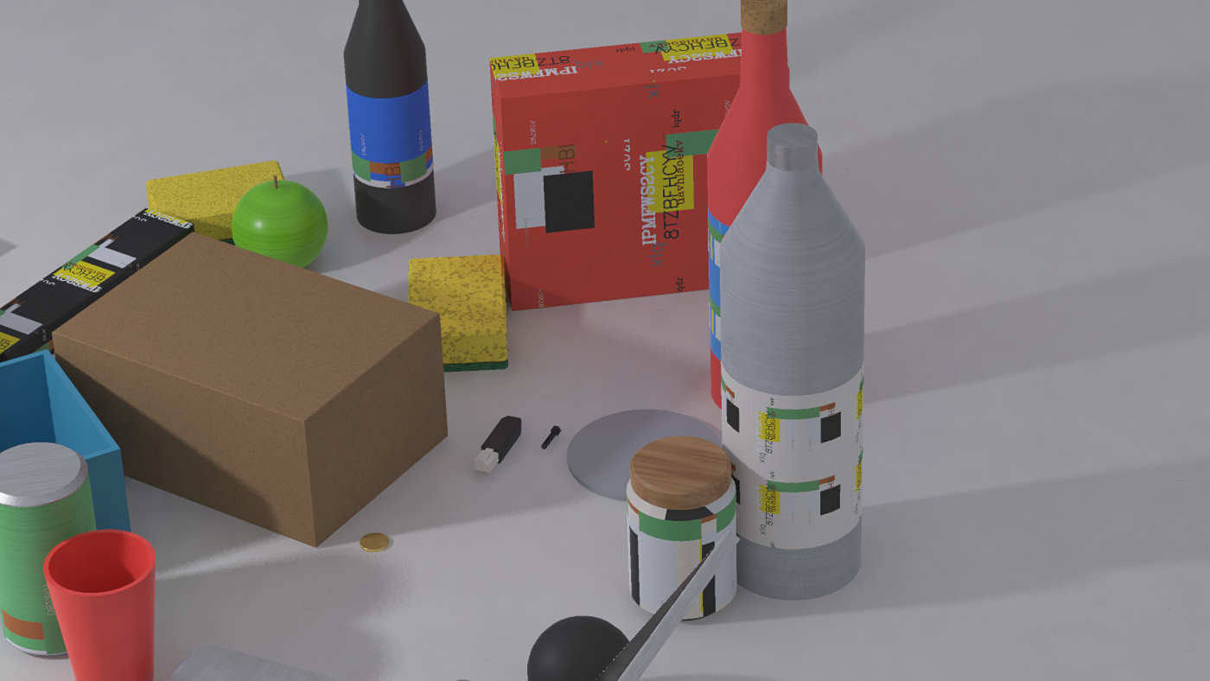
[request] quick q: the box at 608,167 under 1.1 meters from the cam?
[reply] Nope
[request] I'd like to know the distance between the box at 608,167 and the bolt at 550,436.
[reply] 0.21 meters
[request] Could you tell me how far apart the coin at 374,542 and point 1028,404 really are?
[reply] 0.46 meters
